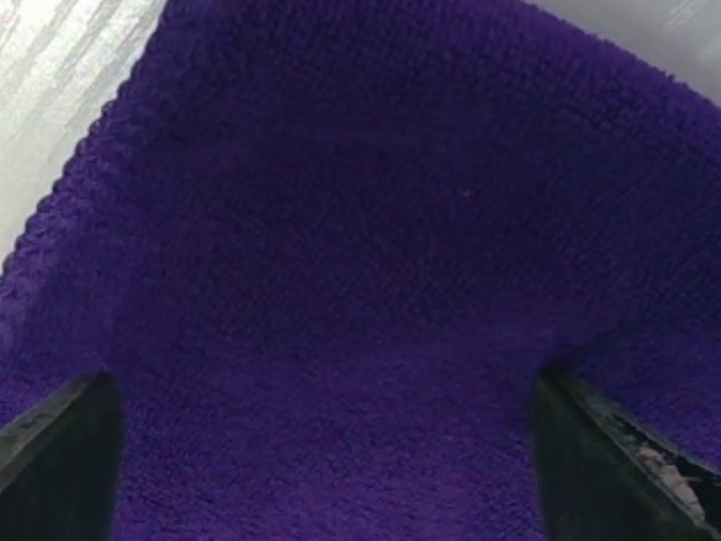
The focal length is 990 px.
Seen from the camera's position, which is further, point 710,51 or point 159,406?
point 159,406

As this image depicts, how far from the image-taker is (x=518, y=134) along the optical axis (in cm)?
12.5

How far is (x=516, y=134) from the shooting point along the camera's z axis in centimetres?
12.5

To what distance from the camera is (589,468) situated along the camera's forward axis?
11.6 centimetres

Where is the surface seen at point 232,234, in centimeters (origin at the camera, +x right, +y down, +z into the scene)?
(-1.8, -0.5, 13.6)

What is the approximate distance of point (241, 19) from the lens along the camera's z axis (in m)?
0.120

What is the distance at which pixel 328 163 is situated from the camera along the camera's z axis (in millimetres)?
130

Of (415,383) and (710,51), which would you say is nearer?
(710,51)

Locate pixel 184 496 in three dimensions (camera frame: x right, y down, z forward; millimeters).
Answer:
(-29, 37, 164)

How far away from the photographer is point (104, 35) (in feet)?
0.420

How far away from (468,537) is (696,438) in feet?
0.134

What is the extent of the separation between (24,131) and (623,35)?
0.081 metres

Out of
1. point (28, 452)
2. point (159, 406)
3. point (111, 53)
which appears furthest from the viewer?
point (159, 406)

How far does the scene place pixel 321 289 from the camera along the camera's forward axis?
5.46 inches

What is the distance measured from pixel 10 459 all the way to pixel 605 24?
0.281 feet

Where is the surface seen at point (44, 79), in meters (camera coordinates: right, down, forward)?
(-0.043, -0.026, 0.132)

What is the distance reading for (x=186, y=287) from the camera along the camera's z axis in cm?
14.1

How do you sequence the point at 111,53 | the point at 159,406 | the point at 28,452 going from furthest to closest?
1. the point at 159,406
2. the point at 111,53
3. the point at 28,452

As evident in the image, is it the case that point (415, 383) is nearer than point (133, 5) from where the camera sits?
No

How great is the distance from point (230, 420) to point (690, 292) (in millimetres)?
71

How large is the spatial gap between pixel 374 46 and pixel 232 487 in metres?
0.078

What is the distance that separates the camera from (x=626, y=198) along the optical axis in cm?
12.9
